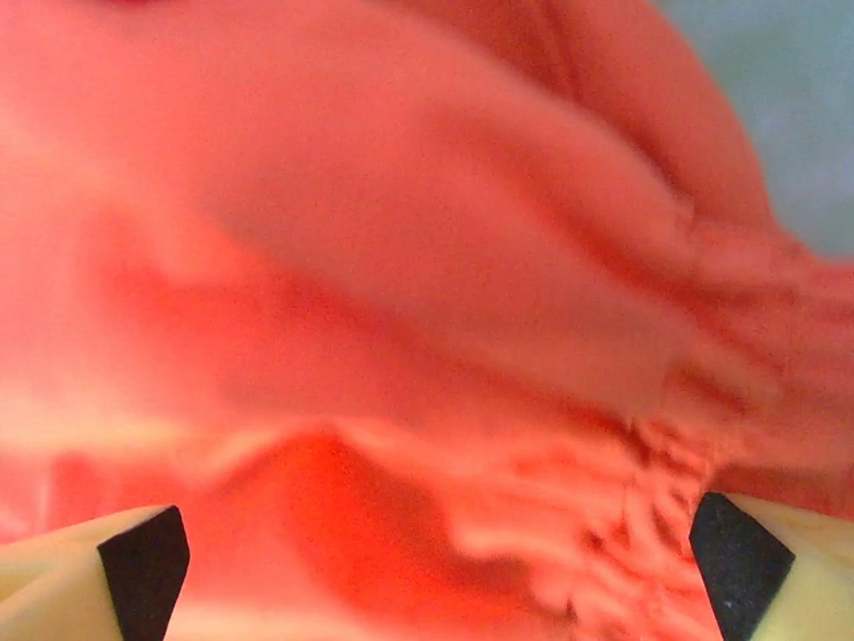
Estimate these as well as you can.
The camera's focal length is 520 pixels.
Q1. Approach-axis distance from fingertips to the orange cloth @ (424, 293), please. (in meters) Just the number.
A1. 0.033

Q2. What is the vertical displacement of the orange cloth from the gripper axis in the gripper frame? (in meters)
A2. up by 0.032

Q3. How far is the orange cloth laterally from where the fingertips are? (in meters)
A3. left by 0.003

